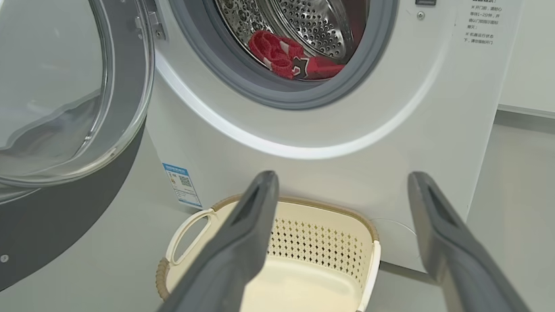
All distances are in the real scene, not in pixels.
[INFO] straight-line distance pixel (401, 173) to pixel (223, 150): 0.29 metres
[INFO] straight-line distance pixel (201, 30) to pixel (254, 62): 0.09 metres
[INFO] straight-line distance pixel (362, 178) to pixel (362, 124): 0.08 metres
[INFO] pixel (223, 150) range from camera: 0.56 metres
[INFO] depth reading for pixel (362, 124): 0.42 metres
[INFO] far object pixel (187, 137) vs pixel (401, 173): pixel (187, 137)
